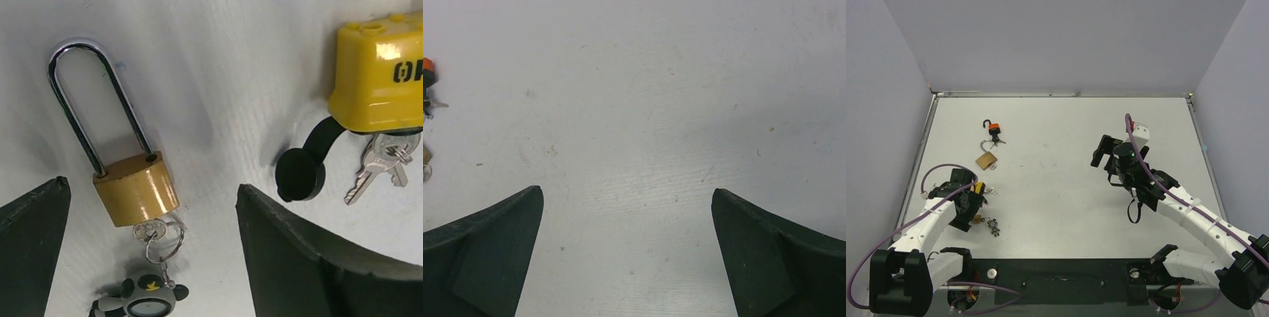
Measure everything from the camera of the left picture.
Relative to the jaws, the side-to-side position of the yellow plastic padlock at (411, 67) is 87 millimetres to the right.
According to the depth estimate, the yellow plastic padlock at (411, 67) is 123 millimetres from the camera.
